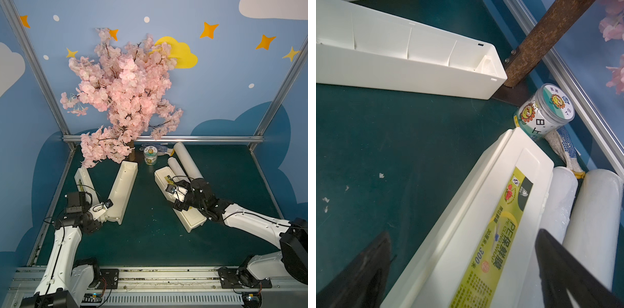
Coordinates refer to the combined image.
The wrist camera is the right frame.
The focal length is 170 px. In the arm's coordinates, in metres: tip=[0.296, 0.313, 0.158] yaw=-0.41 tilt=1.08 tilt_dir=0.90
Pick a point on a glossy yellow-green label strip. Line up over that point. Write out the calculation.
Glossy yellow-green label strip: pixel (492, 240)
Spot straight below the gripper: (408, 253)
Error right in the image ≈ 0.060 m
Error up in the image ≈ 0.010 m
Image right, in the arm's axes = (cos(yaw), sin(yaw)) = (cos(-0.41), sin(-0.41)) = (0.917, -0.399)
Image up, in the arm's axes = (-sin(yaw), cos(yaw)) = (0.399, 0.917)
Move = error right · image right + error up · image up = 0.060 · (0.917, -0.399) + 0.010 · (0.399, 0.917) = (0.059, -0.015) m
New position = tip + move = (0.296, 0.313) + (0.059, -0.015) = (0.355, 0.298) m
Length of the move = √(0.059² + (-0.015)²) = 0.061 m
Lined up already (within 0.02 m)? 0.061 ≥ 0.02, so no
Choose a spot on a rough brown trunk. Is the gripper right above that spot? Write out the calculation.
Rough brown trunk: pixel (540, 40)
Spot straight below the gripper: (408, 253)
Error right in the image ≈ 0.167 m
Error up in the image ≈ 0.328 m
Image right, in the arm's axes = (cos(yaw), sin(yaw)) = (cos(-0.41), sin(-0.41)) = (0.917, -0.399)
Image up, in the arm's axes = (-sin(yaw), cos(yaw)) = (0.399, 0.917)
Move = error right · image right + error up · image up = 0.167 · (0.917, -0.399) + 0.328 · (0.399, 0.917) = (0.284, 0.234) m
New position = tip + move = (0.296, 0.313) + (0.284, 0.234) = (0.580, 0.547) m
Length of the move = √(0.284² + 0.234²) = 0.368 m
Lined up (within 0.02 m)? 0.368 ≥ 0.02, so no
